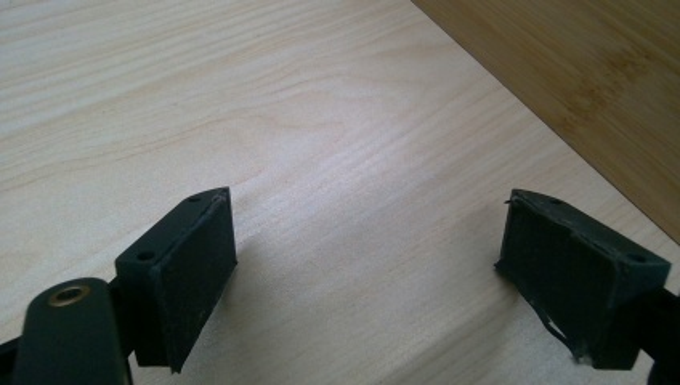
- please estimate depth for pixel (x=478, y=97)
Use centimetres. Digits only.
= 13.2
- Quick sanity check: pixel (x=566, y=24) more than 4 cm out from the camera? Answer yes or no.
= Yes
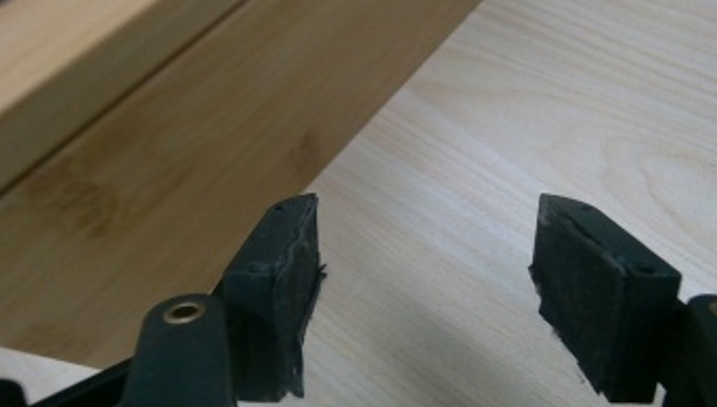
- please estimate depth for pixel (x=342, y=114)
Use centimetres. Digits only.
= 15.5
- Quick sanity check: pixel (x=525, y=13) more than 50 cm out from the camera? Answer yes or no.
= No
